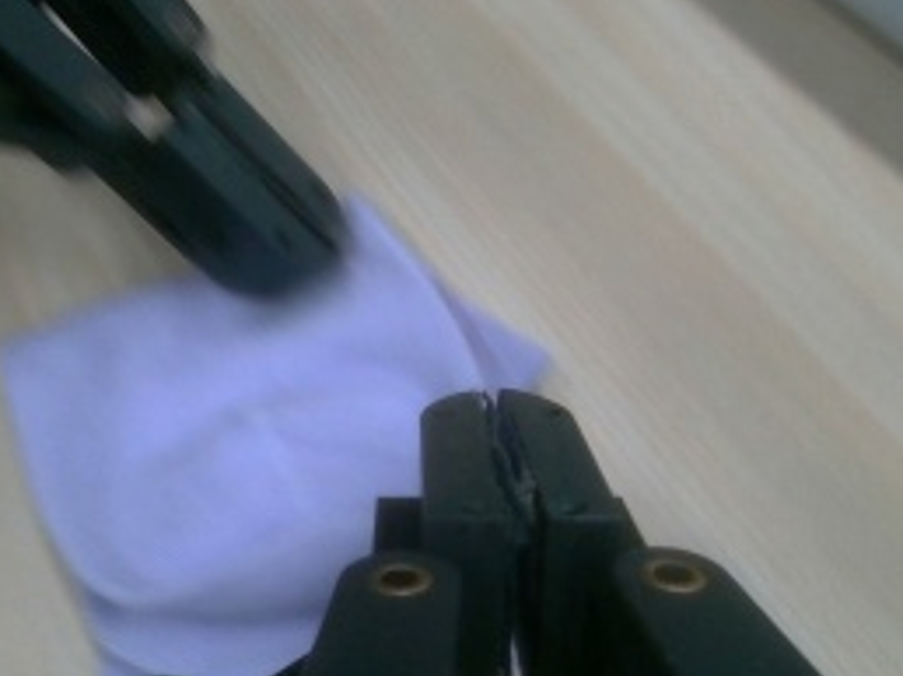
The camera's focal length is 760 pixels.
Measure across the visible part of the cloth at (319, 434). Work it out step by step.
Actual span ≈ 10.3 cm
Opposite edges: (56, 546), (533, 344)
Span in pixels = √((533 - 56)² + (546 - 344)²) = 518 px
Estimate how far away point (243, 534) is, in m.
0.123
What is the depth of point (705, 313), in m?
0.166
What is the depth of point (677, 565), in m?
0.071
